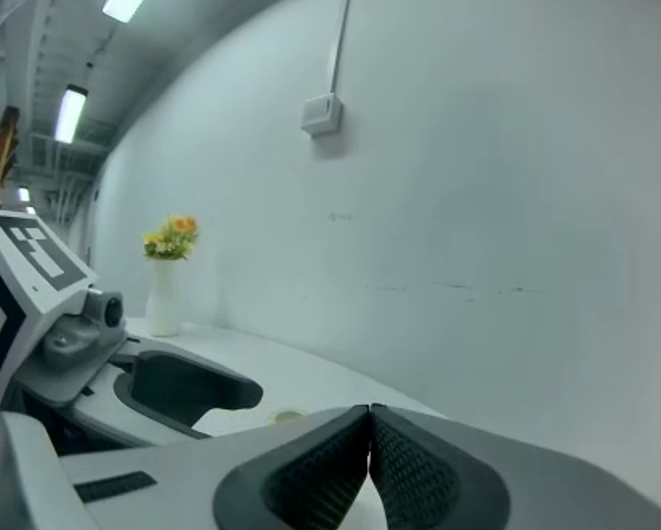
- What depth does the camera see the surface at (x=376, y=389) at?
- 37 cm
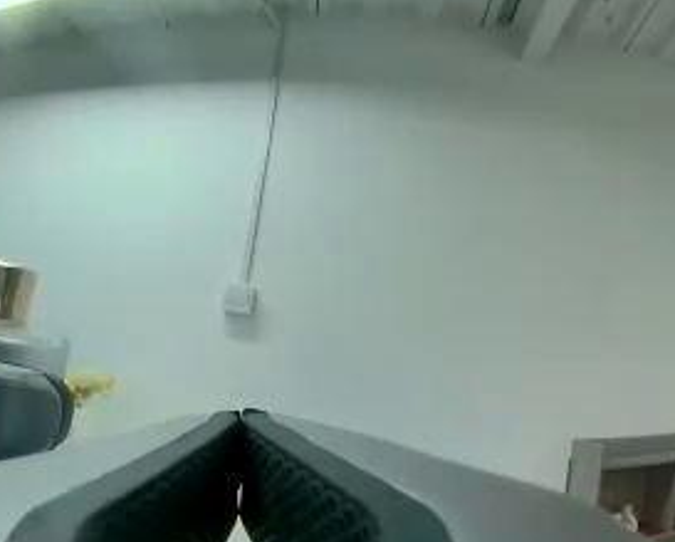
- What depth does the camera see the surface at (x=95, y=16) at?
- 128 cm
